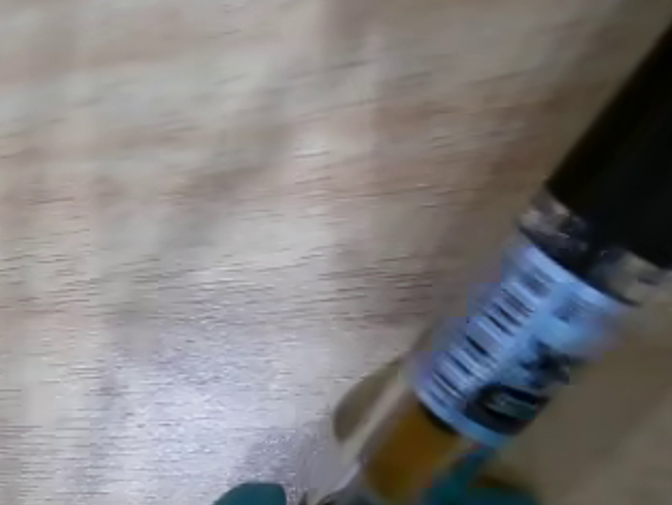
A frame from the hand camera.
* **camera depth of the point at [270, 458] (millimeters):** 155
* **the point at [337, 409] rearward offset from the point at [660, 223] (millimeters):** 37
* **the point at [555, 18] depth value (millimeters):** 133
